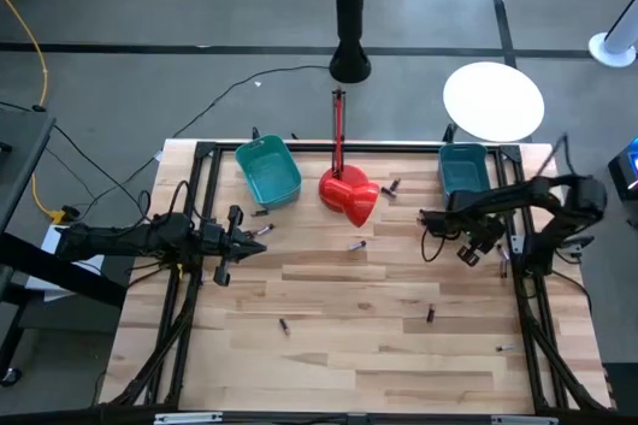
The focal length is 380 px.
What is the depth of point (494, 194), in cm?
77.6
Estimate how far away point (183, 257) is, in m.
0.921
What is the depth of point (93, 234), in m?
0.872
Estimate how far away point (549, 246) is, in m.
0.855
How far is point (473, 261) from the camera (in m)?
0.967
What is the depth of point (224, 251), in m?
0.850
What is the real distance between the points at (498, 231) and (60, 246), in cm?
107.2
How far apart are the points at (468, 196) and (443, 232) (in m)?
0.142
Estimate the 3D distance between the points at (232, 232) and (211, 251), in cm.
6.7
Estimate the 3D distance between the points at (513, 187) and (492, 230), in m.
0.228
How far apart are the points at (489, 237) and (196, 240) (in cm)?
69.1
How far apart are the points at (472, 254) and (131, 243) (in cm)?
80.8
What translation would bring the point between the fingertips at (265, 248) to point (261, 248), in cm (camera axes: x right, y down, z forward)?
-0.7, -0.1, -0.6
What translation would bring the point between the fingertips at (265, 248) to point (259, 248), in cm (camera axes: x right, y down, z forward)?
-1.2, -0.1, -0.7
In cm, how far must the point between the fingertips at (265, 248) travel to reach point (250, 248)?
3.2
